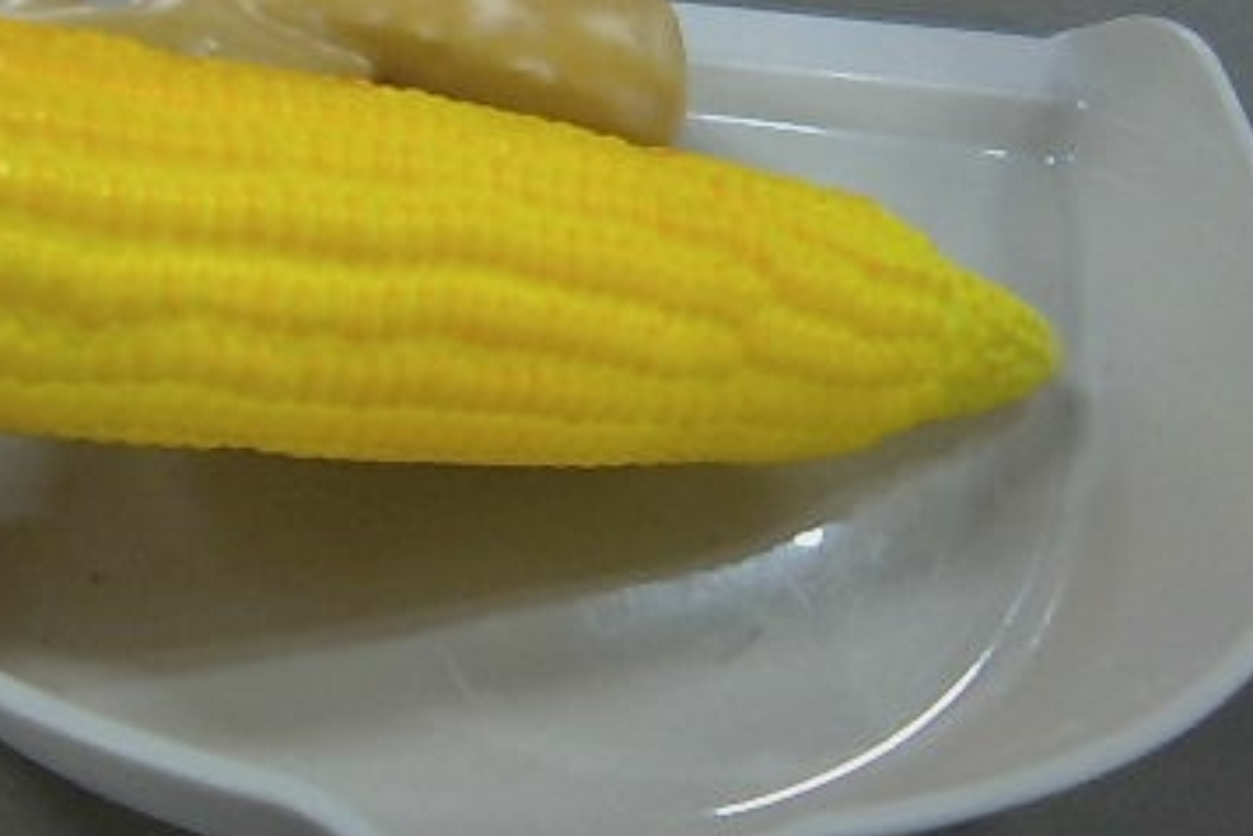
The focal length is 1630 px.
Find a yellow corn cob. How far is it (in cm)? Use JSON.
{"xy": [50, 229], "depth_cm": 18.0}
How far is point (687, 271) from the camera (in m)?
0.21
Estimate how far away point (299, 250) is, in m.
0.19
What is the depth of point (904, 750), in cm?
23.4
